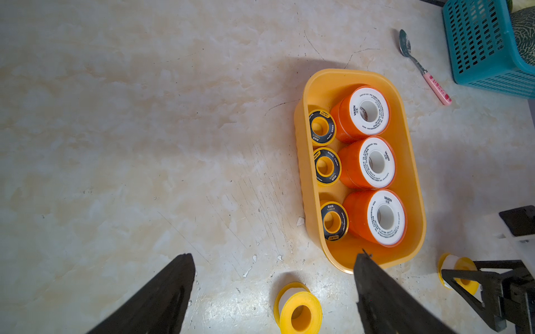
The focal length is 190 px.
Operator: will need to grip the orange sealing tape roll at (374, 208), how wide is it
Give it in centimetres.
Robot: 7.7
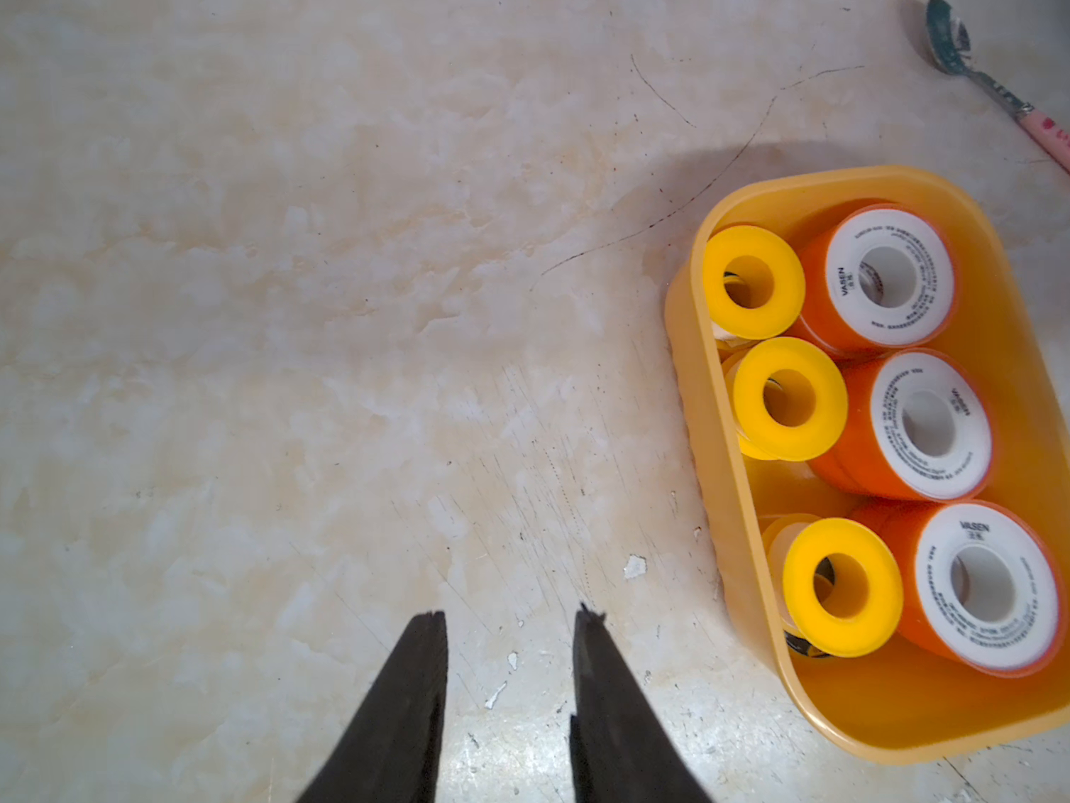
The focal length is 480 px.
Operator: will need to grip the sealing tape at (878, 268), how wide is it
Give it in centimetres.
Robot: 7.5
